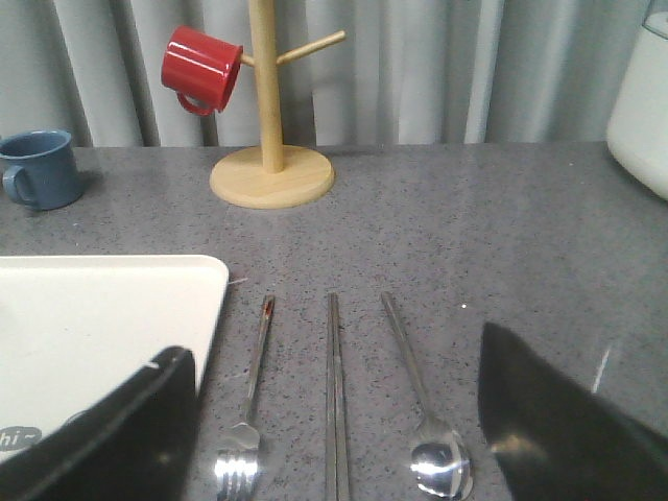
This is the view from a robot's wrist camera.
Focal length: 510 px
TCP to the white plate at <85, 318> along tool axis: 27 cm
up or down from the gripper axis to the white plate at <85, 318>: down
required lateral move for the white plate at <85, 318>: left
